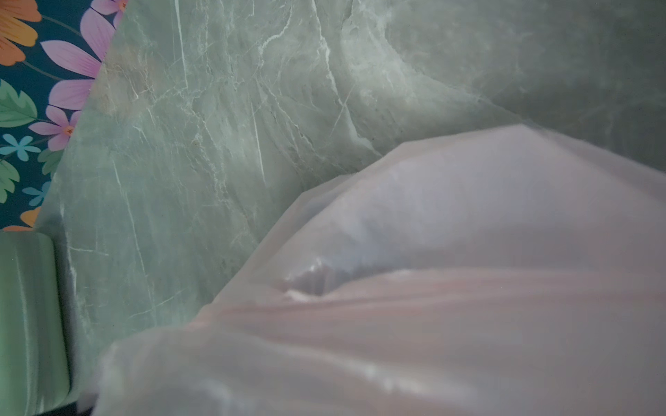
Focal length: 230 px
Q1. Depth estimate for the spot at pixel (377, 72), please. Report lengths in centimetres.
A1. Somewhere near 16.0 cm.

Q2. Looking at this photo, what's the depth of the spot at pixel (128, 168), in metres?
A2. Maybe 0.233 m.

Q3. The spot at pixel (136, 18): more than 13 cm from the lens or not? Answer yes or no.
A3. yes

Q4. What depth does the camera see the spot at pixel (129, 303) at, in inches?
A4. 8.4 in.

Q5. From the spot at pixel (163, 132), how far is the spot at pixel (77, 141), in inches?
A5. They're about 5.5 in apart.

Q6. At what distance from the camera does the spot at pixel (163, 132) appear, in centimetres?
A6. Roughly 22.1 cm from the viewpoint.

